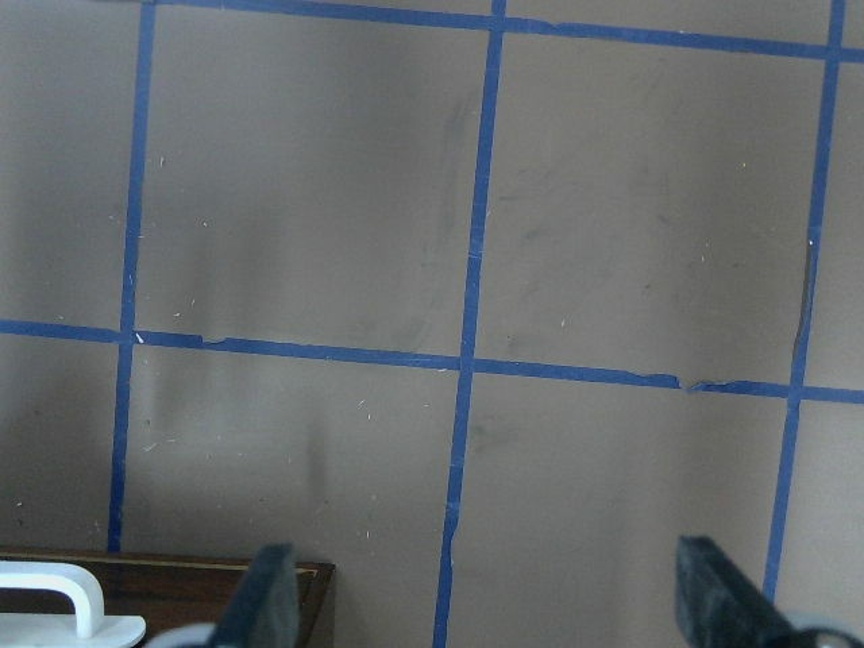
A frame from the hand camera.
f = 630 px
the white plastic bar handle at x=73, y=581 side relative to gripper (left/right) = Left.
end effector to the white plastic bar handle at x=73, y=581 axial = 159 millimetres.
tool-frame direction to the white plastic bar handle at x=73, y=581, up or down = Down.
